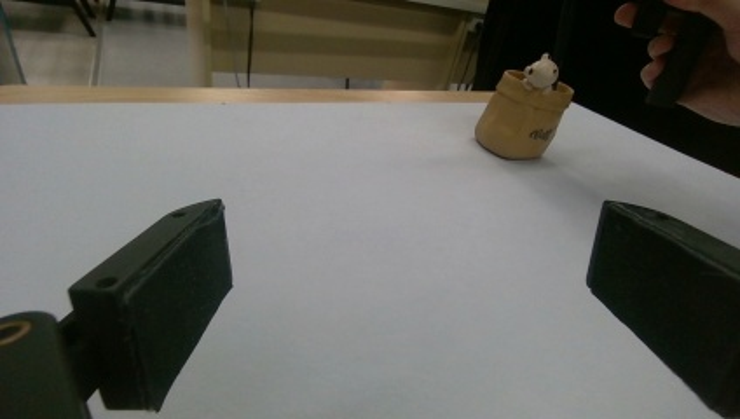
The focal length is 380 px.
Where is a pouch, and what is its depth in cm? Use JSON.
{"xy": [524, 117], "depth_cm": 38.3}
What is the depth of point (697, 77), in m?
0.34
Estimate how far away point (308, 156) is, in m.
0.33
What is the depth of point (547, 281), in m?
0.25
